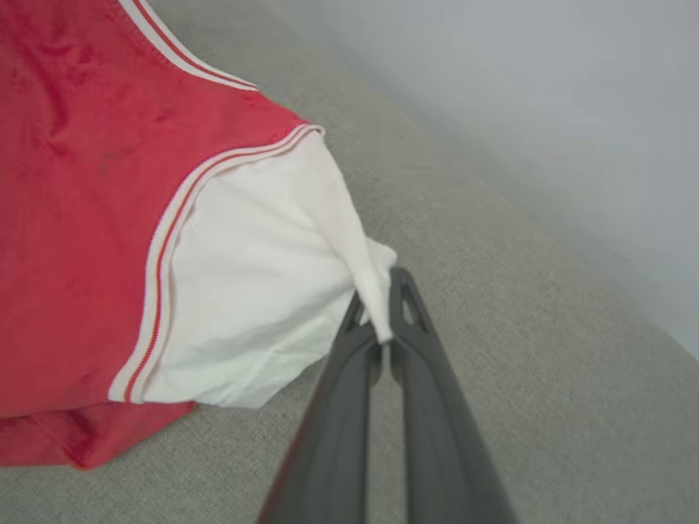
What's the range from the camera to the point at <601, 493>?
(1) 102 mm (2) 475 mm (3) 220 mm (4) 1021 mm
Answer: (3)
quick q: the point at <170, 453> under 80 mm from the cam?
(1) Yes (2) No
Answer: (2)
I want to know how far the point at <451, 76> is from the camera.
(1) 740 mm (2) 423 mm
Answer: (2)
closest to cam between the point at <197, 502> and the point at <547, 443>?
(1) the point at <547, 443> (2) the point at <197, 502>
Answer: (2)
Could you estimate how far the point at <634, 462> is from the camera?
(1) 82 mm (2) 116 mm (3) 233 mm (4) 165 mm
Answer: (3)
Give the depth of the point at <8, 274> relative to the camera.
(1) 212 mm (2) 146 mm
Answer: (1)
